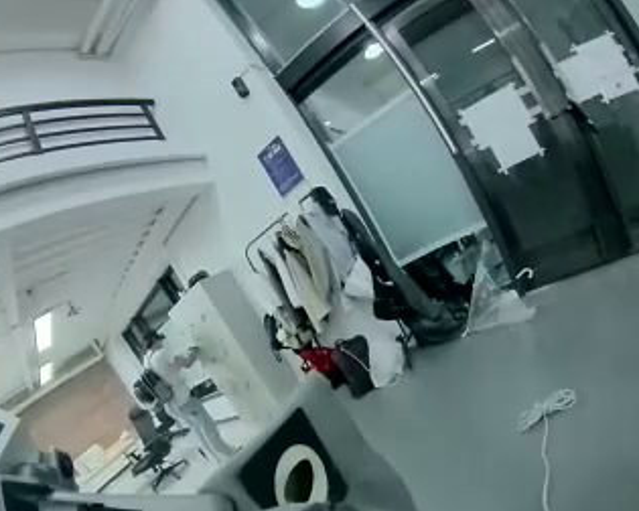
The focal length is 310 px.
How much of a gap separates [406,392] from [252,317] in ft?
6.48

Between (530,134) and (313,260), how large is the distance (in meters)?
1.90

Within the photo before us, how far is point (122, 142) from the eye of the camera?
2606mm

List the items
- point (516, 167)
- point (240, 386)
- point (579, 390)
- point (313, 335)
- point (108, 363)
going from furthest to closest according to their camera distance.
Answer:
point (108, 363) → point (240, 386) → point (313, 335) → point (516, 167) → point (579, 390)

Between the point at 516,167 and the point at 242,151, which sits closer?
the point at 516,167

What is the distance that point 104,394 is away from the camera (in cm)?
543.4

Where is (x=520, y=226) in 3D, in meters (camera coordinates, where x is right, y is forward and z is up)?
(1.571, 2.230, 0.311)

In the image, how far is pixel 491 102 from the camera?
7.129 ft

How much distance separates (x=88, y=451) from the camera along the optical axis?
3186mm

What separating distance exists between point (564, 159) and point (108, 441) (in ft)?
26.95

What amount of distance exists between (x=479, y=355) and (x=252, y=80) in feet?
9.64

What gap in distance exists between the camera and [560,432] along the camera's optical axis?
0.81m

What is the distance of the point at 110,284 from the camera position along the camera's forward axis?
4333 millimetres

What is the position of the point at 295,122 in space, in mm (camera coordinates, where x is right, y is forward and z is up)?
(-213, 2744, 1170)

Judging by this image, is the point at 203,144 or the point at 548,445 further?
the point at 203,144

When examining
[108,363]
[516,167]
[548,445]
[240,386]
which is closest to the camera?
[548,445]

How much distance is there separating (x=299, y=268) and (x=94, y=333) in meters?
5.74

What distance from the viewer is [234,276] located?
3380 millimetres

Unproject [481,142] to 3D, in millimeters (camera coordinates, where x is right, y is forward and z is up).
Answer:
(1226, 2274, 931)

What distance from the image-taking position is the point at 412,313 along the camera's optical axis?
2277 millimetres

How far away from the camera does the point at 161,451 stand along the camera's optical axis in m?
3.29

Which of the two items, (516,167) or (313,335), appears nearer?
(516,167)

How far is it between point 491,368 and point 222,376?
2842mm
